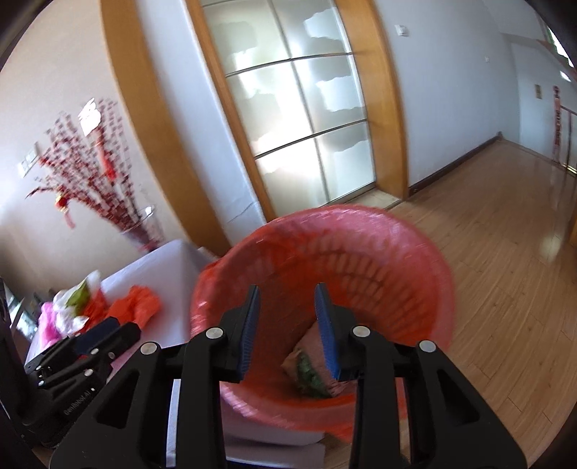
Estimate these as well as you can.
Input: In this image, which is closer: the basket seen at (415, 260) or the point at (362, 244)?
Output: That's the basket seen at (415, 260).
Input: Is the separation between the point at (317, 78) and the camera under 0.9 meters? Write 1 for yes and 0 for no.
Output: 0
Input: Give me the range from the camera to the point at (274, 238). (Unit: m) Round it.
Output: Somewhere near 0.33 meters.
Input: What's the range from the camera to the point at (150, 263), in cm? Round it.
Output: Depth: 39 centimeters.
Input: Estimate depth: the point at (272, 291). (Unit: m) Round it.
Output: Estimated at 0.35 meters.
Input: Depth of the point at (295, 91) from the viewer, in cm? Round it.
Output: Looks like 113 centimeters.
